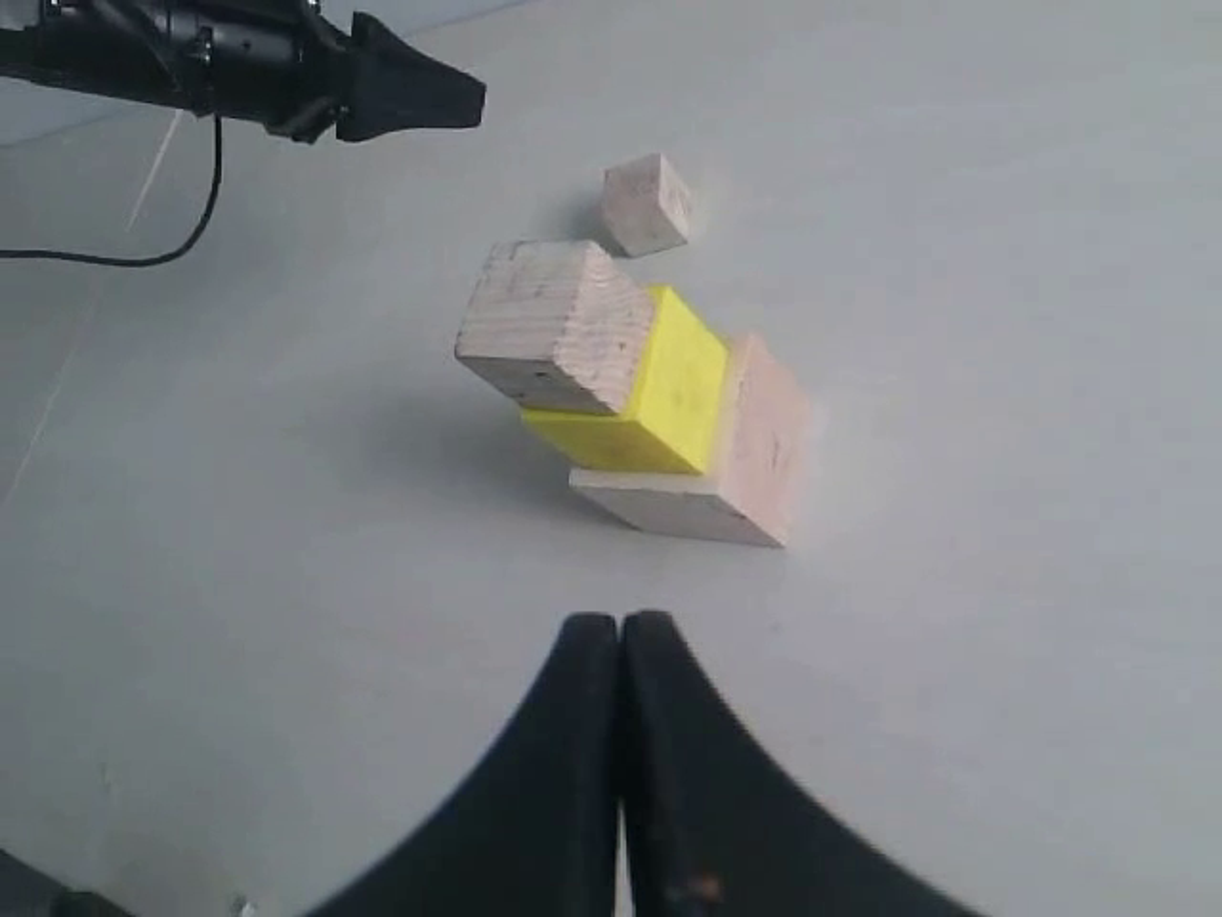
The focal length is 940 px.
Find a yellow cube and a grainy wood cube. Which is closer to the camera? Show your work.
Yellow cube: pixel (663, 430), depth ≈ 37.1 cm
Grainy wood cube: pixel (558, 323), depth ≈ 32.8 cm
Comparison: 32.8 < 37.1
Closer: grainy wood cube
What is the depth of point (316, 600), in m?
0.606
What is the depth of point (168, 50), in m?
0.424
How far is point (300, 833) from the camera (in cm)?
54.0
